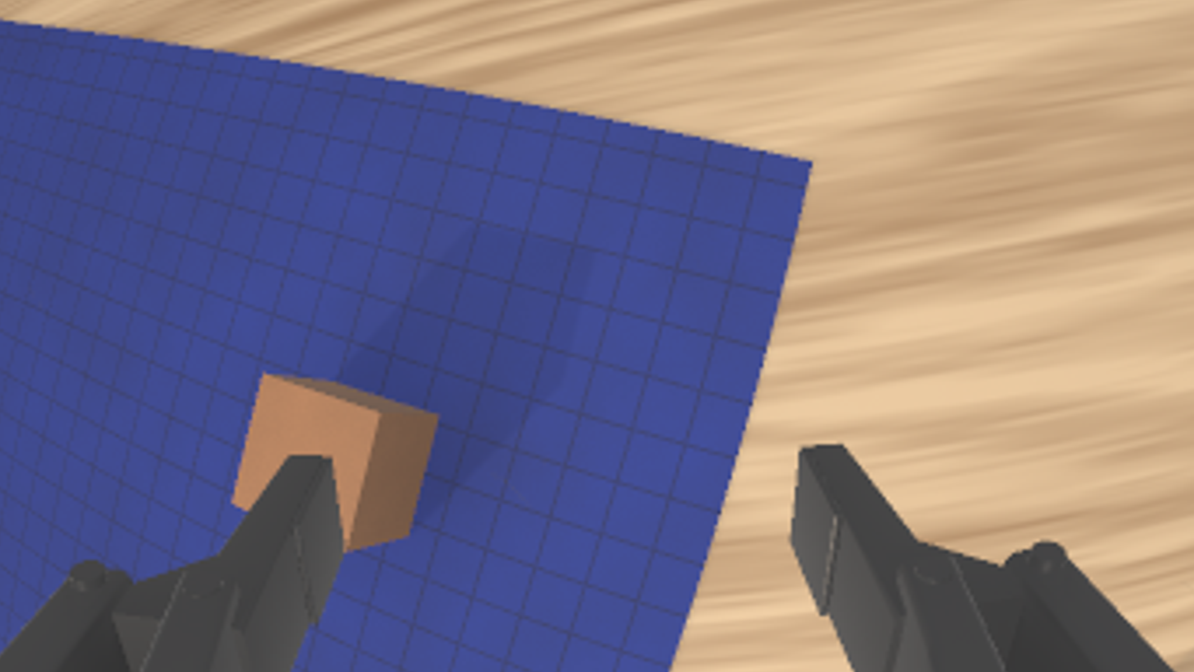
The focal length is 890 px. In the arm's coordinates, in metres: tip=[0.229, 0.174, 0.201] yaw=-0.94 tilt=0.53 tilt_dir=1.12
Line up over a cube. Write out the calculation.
Cube: at (358, 449)
Where the gripper would land: (672, 467)
Offset right in the picture ≈ -0.071 m
Offset up in the picture ≈ 0.006 m
Picture right, in the arm's axes = (cos(yaw), sin(yaw)) = (cos(-0.94), sin(-0.94)) = (0.590, -0.808)
Picture up, in the arm's axes = (-sin(yaw), cos(yaw)) = (0.808, 0.590)
Move = offset right × picture right + offset up × picture up = -0.071 × (0.590, -0.808) + 0.006 × (0.808, 0.590) = (-0.037, 0.061) m
Goal = tip + move = (0.229, 0.174) + (-0.037, 0.061) = (0.192, 0.235) m
Length of the move = √((-0.037)² + 0.061²) = 0.071 m
Lined up to begin with (within 0.02 m)? 0.071 ≥ 0.02, so no
